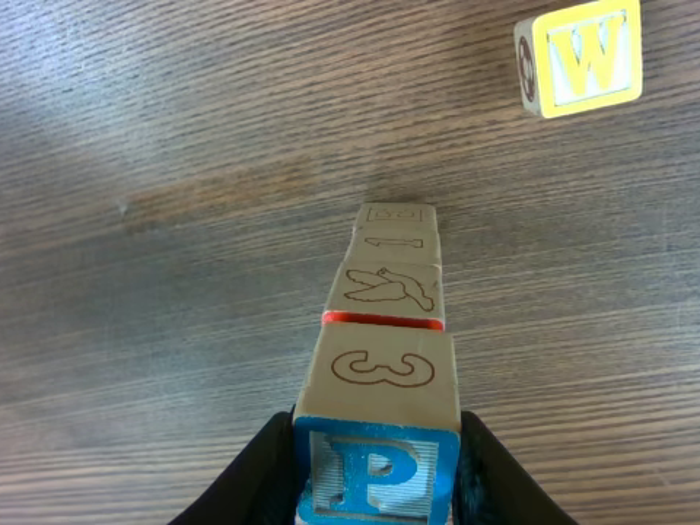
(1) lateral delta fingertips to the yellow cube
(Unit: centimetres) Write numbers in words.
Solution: Right six centimetres.
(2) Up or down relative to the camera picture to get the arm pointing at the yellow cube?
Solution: Up.
